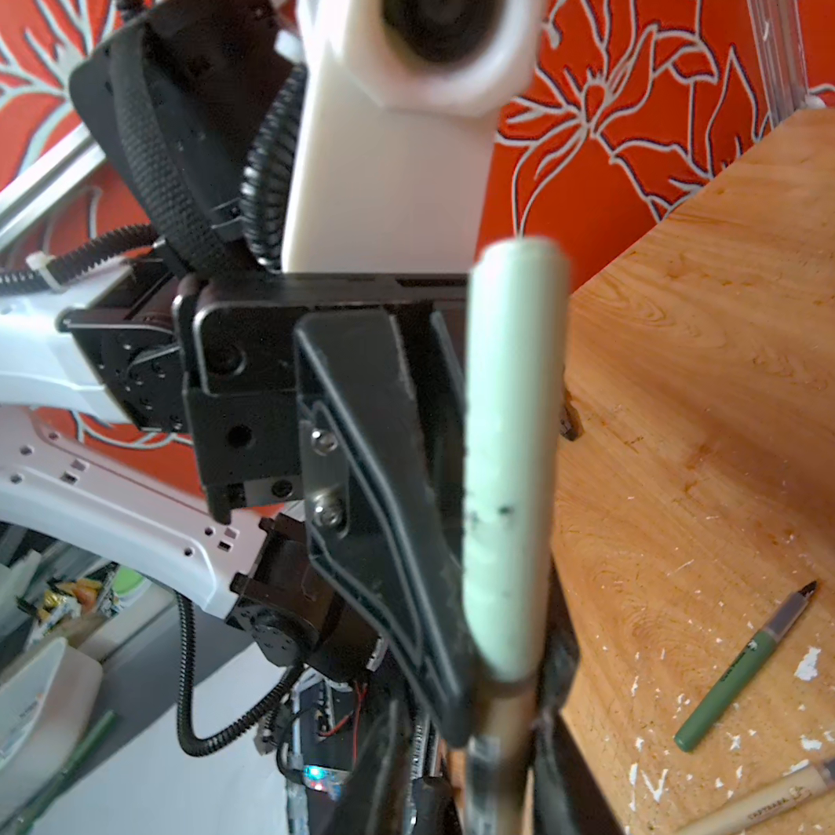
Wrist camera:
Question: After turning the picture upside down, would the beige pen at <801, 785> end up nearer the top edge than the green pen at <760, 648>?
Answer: Yes.

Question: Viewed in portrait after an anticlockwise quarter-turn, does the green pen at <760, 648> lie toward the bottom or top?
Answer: Top.

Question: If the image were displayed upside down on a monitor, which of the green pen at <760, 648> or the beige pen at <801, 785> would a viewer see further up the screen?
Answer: The beige pen.

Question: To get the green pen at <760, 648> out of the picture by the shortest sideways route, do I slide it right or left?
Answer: Right.

